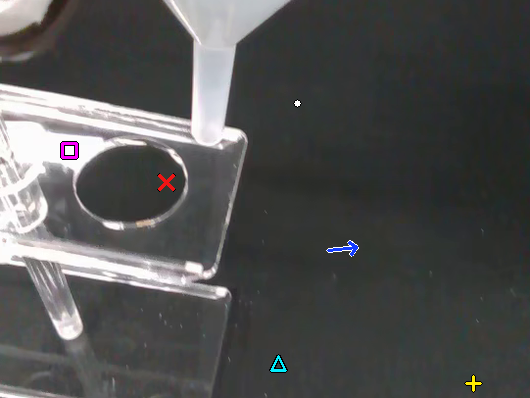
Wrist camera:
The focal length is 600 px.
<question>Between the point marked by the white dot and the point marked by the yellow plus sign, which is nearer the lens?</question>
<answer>point marked by the yellow plus sign</answer>
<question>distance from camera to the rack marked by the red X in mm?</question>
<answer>480</answer>
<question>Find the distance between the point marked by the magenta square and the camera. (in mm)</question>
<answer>253</answer>
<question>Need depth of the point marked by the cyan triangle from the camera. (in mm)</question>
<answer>403</answer>
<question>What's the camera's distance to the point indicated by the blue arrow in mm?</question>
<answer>464</answer>
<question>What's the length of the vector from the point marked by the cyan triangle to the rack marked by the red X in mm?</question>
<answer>171</answer>
